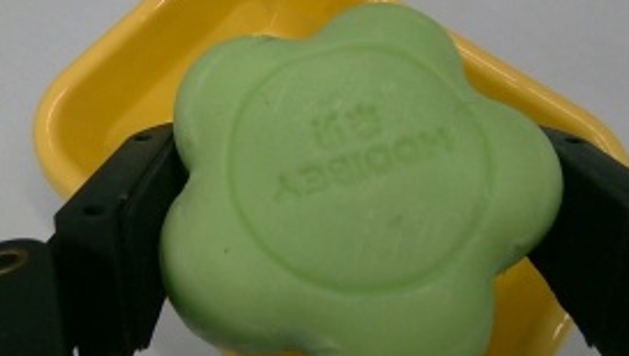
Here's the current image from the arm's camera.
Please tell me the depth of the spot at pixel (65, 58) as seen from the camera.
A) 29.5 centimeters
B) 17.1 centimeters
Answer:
B
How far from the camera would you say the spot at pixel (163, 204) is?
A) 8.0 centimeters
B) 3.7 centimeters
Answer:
A
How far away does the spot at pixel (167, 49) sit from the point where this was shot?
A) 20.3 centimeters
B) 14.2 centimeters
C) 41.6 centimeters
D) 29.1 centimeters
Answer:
B
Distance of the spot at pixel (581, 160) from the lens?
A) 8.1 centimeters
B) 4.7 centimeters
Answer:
A
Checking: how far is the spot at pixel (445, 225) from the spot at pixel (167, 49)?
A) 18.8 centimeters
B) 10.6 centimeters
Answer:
B
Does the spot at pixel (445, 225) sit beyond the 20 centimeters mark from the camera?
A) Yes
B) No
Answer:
B
